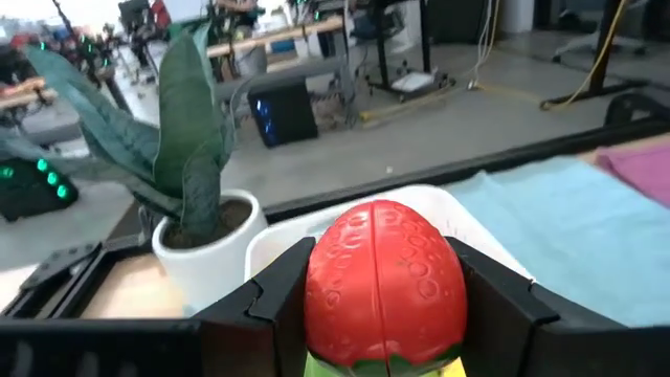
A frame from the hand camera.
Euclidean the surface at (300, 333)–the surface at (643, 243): 1.1 ft
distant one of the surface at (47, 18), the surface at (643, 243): the surface at (47, 18)
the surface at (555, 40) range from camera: 13.2 ft
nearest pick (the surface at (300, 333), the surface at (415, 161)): the surface at (300, 333)
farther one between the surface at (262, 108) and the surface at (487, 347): the surface at (262, 108)
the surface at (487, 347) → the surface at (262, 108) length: 10.1 ft
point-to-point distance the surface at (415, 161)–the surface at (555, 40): 10.5 ft
